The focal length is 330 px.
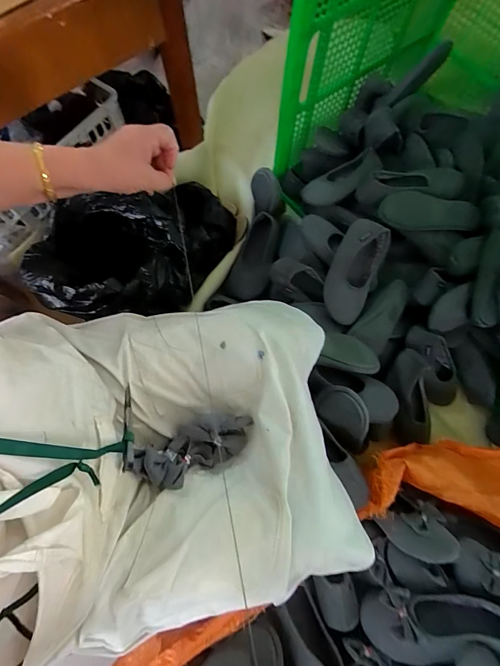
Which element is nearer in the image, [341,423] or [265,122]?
[341,423]

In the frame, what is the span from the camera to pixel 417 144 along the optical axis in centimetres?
89.3

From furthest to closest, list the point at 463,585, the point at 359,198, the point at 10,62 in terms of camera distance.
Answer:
the point at 359,198
the point at 463,585
the point at 10,62

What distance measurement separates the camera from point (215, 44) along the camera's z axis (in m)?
1.080

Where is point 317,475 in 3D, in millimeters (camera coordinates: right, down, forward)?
(81, 170, 397)

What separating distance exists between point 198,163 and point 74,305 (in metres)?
0.482

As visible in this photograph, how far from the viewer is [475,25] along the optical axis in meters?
0.852

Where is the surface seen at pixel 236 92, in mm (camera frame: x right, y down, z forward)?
(-41, -743, 1023)

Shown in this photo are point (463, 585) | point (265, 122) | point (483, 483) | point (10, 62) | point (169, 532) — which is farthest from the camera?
point (265, 122)

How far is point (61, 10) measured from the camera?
1.454ft

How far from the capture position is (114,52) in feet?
1.700

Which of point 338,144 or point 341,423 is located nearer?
point 341,423

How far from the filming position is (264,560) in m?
0.364

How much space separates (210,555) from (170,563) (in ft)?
0.145

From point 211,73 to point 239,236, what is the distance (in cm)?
72.3

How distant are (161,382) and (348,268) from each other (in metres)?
0.481

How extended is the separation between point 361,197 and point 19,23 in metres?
0.717

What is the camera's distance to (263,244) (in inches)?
33.19

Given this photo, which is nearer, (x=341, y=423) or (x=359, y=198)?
(x=341, y=423)

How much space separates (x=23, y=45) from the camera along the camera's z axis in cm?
44.3

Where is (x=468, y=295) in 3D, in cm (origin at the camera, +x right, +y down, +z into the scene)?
(50.2, -8.7, 76.1)

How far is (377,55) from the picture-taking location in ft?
2.764

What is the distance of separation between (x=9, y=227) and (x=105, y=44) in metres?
0.449
